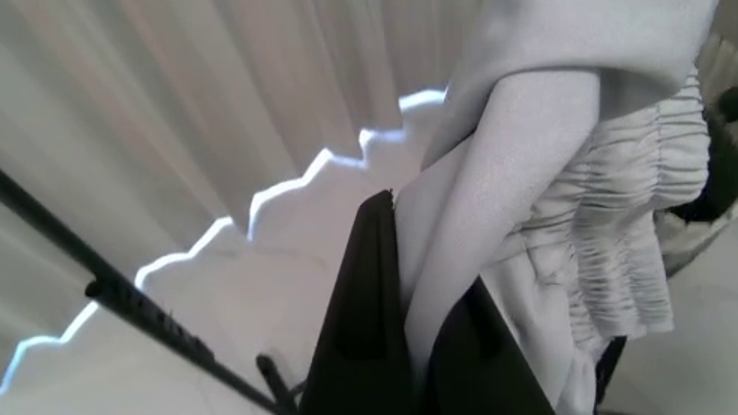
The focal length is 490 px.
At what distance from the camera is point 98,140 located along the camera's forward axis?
1.09 m

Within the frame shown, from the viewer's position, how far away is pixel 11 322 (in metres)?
1.27

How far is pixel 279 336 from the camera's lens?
4.167 ft

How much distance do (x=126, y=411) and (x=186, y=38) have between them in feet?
3.09

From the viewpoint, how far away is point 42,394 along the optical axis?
1.28 m

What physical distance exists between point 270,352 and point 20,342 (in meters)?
0.74

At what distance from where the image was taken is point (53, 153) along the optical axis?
3.491ft

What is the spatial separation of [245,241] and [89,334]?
1.694 feet

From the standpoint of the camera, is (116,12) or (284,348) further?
(284,348)

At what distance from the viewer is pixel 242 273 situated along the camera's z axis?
1.40 metres

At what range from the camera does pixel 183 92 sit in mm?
1151

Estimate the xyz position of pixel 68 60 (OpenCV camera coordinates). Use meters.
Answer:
(-0.599, -0.294, 0.957)

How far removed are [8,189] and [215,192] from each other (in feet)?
3.03

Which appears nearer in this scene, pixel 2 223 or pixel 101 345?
pixel 2 223

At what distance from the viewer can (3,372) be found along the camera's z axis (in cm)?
131.2

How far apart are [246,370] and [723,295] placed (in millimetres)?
1159

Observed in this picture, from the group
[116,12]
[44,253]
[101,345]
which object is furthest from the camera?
[101,345]

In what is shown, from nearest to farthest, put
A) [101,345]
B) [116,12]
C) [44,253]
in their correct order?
1. [116,12]
2. [44,253]
3. [101,345]

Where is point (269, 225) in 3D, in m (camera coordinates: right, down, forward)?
(-0.303, 0.056, 1.483)

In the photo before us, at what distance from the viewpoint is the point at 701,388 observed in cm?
103.5

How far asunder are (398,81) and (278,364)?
34.87 inches

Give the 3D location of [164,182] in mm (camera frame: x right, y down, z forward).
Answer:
(-542, -67, 1278)

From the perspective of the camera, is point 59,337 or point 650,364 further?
point 59,337
